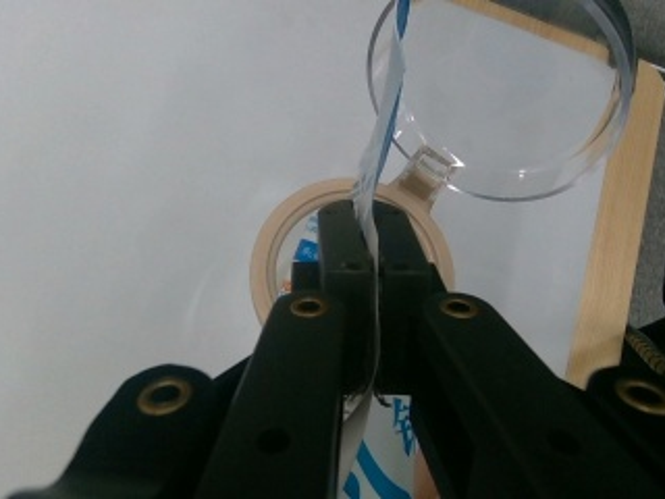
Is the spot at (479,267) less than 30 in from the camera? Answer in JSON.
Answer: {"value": true}
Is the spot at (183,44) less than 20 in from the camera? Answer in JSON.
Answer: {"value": true}
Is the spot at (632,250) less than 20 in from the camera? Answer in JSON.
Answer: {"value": true}
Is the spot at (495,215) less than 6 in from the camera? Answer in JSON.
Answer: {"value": false}
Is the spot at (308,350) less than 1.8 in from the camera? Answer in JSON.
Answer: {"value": false}
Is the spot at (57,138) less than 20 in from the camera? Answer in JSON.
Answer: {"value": true}
